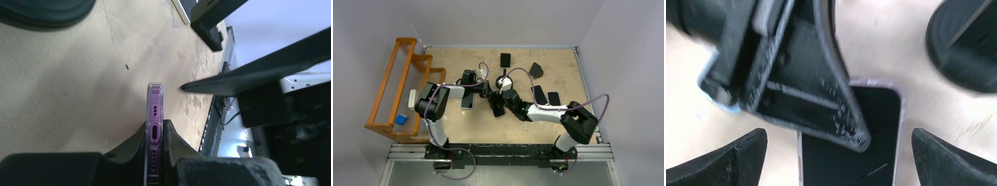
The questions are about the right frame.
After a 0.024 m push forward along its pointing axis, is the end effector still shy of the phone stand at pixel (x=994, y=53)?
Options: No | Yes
No
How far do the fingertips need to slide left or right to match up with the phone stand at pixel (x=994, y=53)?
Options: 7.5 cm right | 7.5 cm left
7.5 cm right
